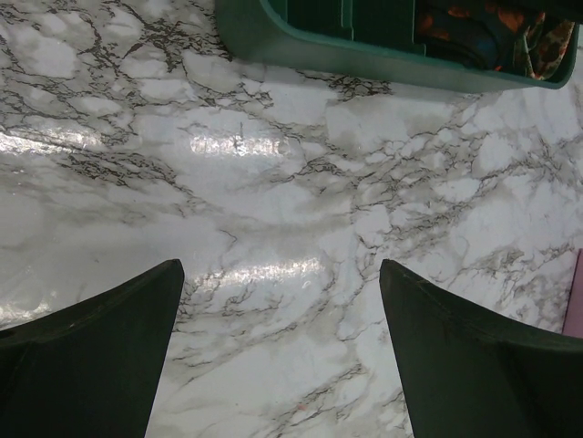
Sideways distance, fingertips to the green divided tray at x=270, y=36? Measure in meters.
0.006 left

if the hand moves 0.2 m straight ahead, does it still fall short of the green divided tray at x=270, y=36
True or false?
false

